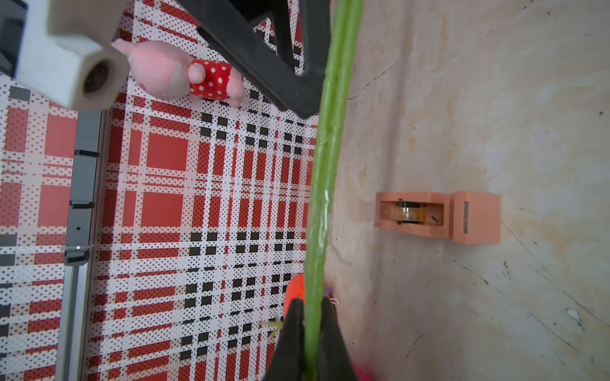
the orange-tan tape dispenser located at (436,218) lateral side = right
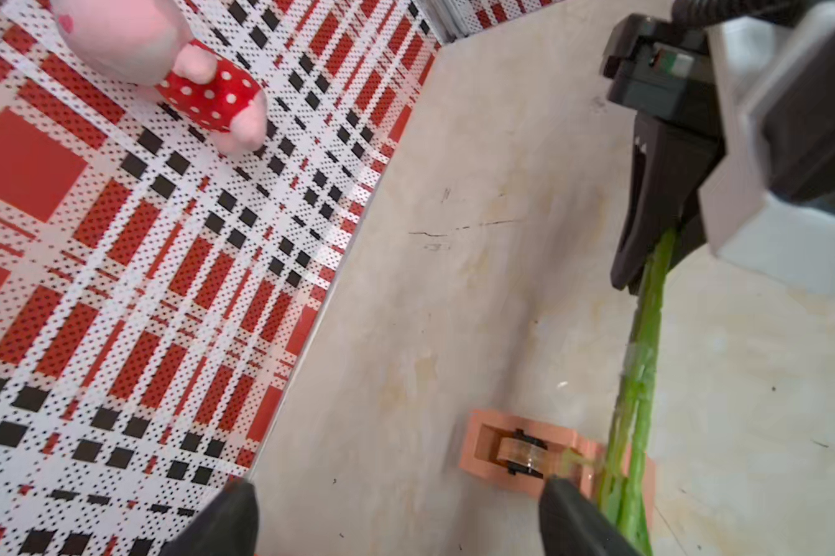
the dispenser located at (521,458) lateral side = right
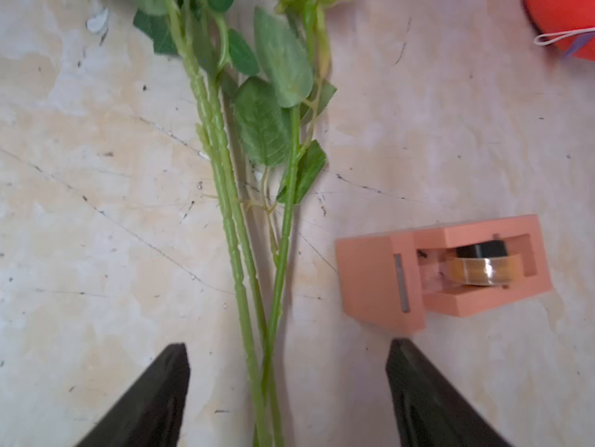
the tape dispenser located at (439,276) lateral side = right
